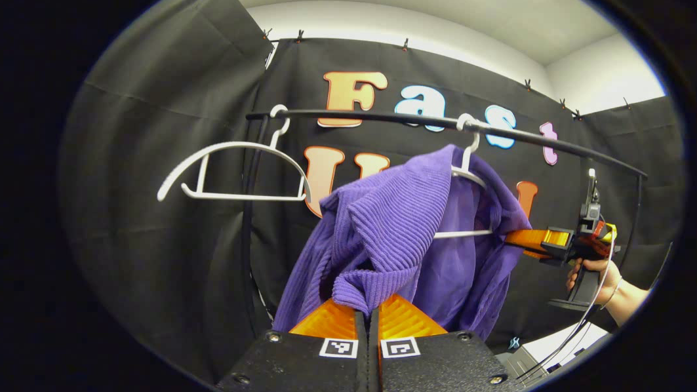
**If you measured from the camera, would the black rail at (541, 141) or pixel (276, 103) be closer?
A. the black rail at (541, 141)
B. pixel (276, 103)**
A. the black rail at (541, 141)

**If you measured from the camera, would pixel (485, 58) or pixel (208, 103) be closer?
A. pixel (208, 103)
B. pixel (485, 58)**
A. pixel (208, 103)

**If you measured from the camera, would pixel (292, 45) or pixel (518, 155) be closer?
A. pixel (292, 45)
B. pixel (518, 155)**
B. pixel (518, 155)

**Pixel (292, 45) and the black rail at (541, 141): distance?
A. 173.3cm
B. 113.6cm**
B. 113.6cm

